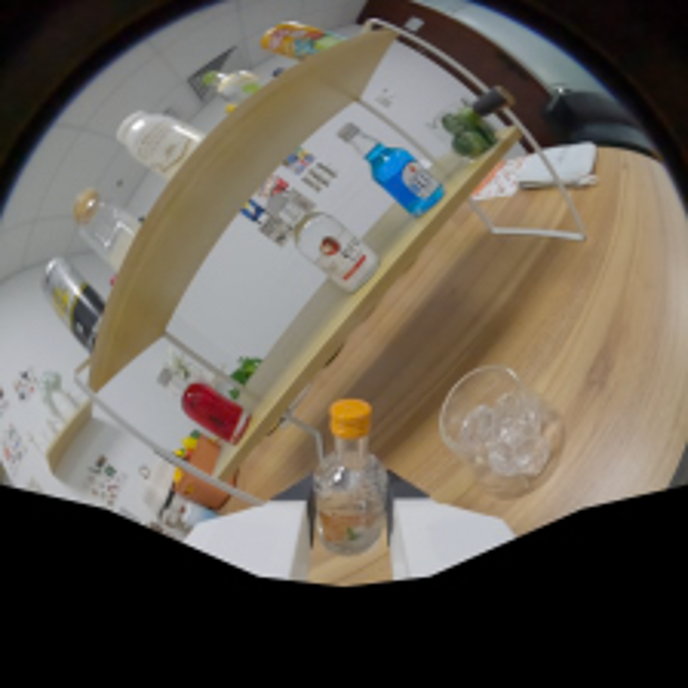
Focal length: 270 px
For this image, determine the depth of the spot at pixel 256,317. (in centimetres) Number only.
201.1
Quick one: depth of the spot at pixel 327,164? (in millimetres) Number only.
1679
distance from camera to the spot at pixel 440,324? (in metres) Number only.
0.373
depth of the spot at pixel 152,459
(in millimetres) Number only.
820
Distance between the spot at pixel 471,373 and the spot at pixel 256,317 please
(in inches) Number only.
79.1
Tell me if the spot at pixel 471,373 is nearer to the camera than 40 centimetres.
Yes
